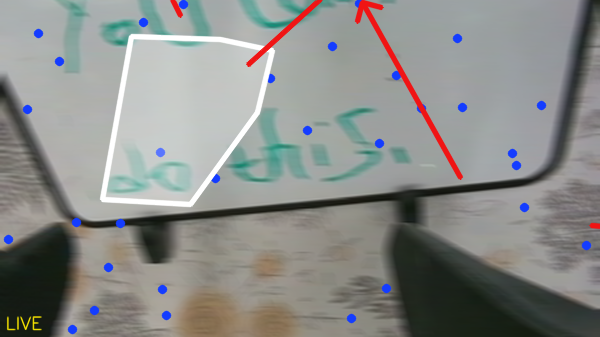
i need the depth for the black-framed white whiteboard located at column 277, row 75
28.0 cm.
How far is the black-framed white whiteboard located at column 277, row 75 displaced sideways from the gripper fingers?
2.2 cm to the right.
